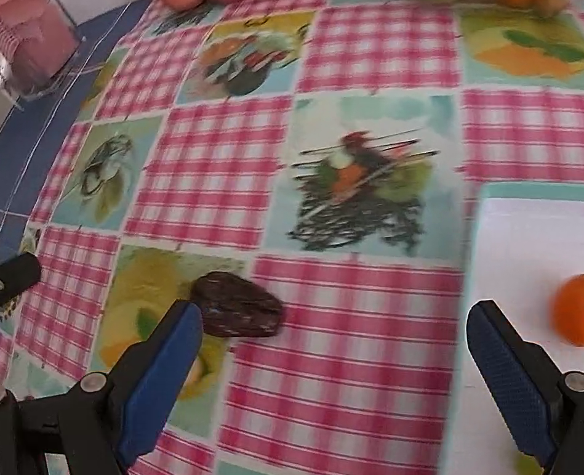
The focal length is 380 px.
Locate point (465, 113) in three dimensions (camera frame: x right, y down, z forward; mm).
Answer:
(112, -80, 218)

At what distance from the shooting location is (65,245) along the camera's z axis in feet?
1.00

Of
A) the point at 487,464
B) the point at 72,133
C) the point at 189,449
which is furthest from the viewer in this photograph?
the point at 72,133

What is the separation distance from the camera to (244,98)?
290 millimetres

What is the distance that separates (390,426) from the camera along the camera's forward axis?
172 mm

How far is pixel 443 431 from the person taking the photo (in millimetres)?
161

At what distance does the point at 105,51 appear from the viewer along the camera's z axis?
44.1 centimetres

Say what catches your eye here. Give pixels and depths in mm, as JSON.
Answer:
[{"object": "white tray", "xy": [519, 223], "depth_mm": 182}, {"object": "dark date", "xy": [239, 313], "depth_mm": 198}]

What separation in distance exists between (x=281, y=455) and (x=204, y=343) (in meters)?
0.08

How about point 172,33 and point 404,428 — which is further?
point 172,33

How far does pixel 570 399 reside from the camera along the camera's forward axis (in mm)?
60

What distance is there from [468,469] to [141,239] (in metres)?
0.26

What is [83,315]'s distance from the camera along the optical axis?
26.7cm

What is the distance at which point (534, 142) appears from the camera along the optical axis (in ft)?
0.64

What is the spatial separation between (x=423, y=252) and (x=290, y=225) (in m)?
0.08

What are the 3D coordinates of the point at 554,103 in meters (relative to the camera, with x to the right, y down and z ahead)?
(0.173, -0.086, 0.195)

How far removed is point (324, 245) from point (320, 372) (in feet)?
0.24
